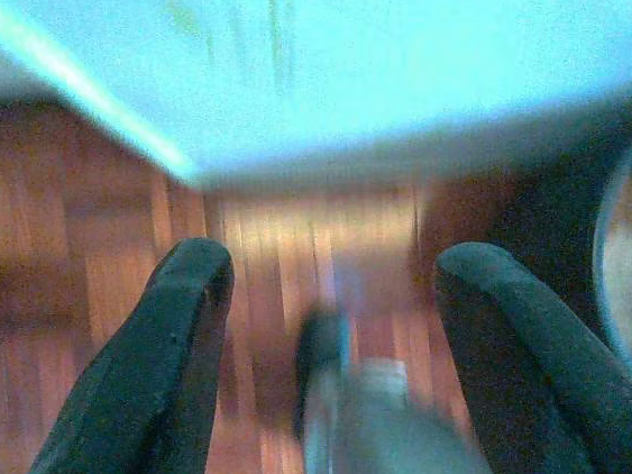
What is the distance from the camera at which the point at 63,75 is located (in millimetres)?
247

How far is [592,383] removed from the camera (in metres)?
0.06

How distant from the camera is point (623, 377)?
62 mm

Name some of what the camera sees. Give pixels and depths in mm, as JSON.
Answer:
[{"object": "reddish-brown parquet wood floor", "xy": [85, 215], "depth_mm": 628}]

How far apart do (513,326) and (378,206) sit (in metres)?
0.57

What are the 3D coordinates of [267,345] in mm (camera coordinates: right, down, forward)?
(-65, 146, 620)

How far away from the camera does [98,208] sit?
2.063ft

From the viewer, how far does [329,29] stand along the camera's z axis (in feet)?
0.77

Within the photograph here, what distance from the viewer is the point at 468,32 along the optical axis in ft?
0.85

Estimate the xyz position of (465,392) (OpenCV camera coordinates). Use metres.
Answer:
(0.030, 0.032, 0.095)

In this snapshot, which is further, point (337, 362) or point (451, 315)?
point (337, 362)

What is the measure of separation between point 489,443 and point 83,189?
2.165ft

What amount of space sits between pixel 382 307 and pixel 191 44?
1.532ft

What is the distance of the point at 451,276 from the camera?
0.311 feet

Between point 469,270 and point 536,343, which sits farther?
point 469,270

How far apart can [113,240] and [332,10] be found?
1.680 ft

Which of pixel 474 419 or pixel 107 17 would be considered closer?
pixel 474 419

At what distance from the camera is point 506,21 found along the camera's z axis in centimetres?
25.1
